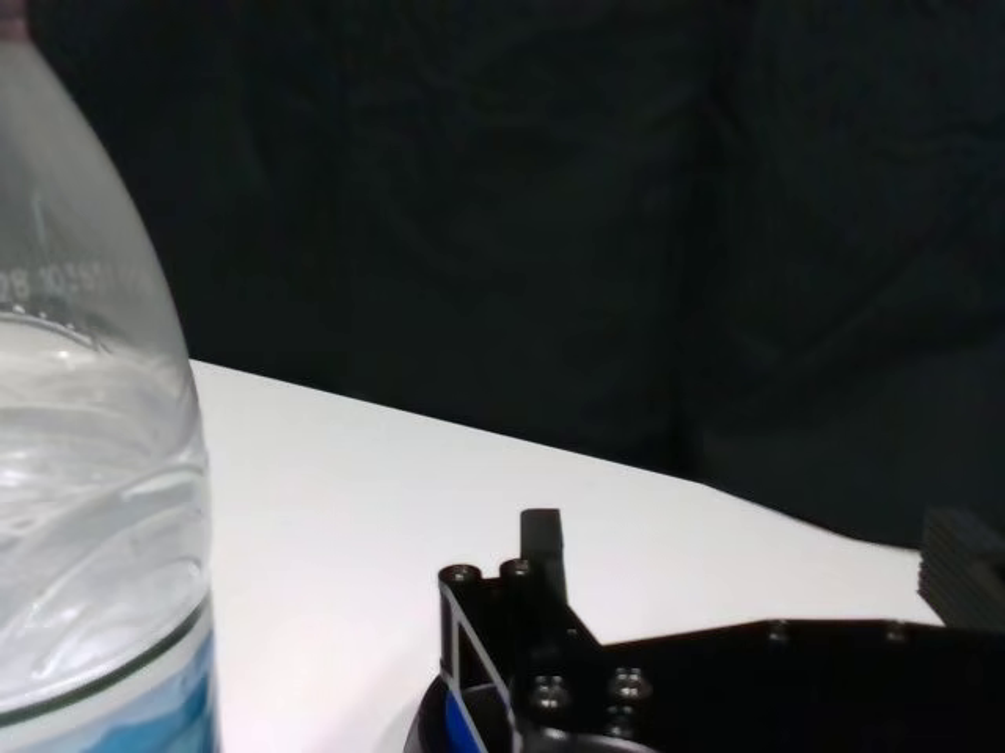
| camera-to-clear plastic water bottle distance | 118 mm |
